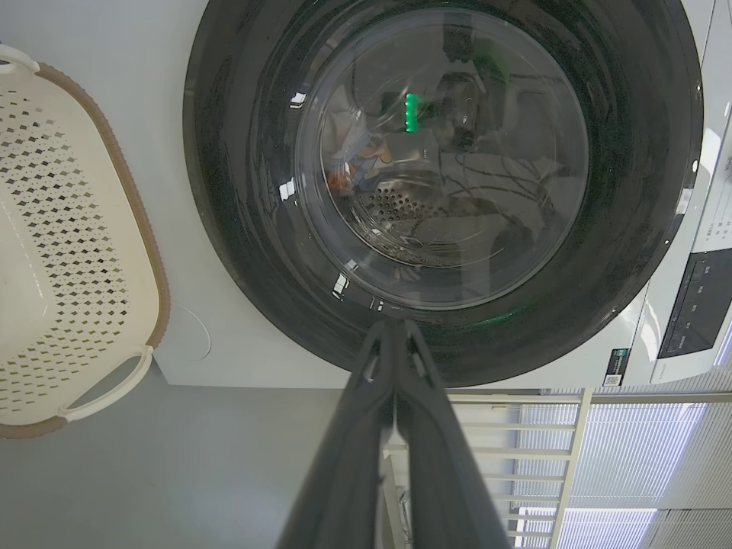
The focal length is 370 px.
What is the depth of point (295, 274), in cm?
38.6
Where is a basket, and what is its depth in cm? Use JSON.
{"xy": [70, 252], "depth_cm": 39.4}
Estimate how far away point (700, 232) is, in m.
0.351
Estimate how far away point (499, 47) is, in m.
0.320
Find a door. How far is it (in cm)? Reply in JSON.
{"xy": [237, 229], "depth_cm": 36.1}
